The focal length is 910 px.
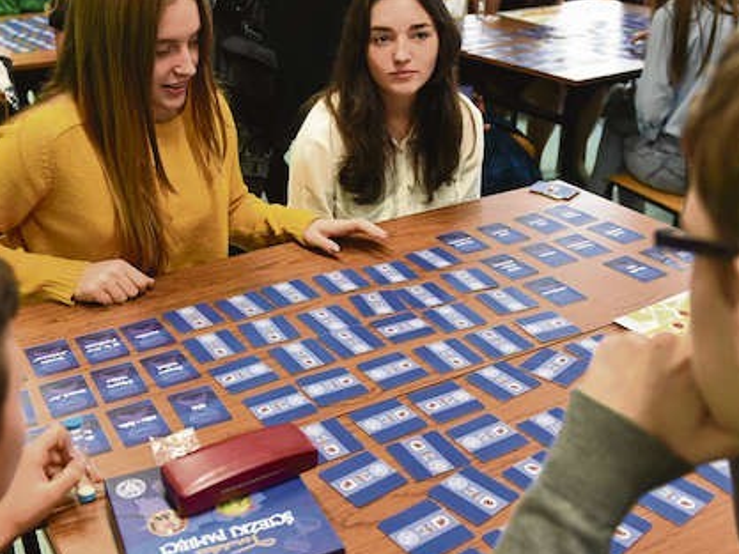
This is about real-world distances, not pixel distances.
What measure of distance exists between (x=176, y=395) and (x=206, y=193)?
83cm

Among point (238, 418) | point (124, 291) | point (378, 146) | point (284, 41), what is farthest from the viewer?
point (284, 41)

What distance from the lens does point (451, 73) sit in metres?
2.59

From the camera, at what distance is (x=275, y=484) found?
1255 mm

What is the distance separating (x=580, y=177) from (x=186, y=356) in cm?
314

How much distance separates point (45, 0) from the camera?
5265 millimetres

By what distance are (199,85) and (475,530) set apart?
1336mm

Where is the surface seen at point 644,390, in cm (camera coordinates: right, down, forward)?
(27, 11, 93)

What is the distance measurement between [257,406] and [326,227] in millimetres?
693

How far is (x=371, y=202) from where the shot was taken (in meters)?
2.52

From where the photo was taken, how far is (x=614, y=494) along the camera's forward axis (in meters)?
0.91

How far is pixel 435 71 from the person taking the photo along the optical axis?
258 centimetres

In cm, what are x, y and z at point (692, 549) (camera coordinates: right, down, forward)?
(41, 35, 123)

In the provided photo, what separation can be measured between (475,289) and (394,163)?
2.42 ft

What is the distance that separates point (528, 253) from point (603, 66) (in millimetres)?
2197

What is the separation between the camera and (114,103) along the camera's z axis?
1.97 meters

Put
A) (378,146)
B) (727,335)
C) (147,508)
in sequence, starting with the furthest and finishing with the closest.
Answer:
1. (378,146)
2. (147,508)
3. (727,335)

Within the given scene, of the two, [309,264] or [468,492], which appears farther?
[309,264]

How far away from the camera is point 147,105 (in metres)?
2.01

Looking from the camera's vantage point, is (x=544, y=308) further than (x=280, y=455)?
Yes

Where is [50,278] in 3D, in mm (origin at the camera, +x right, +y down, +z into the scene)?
(-653, 4, 1824)

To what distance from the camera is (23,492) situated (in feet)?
4.00
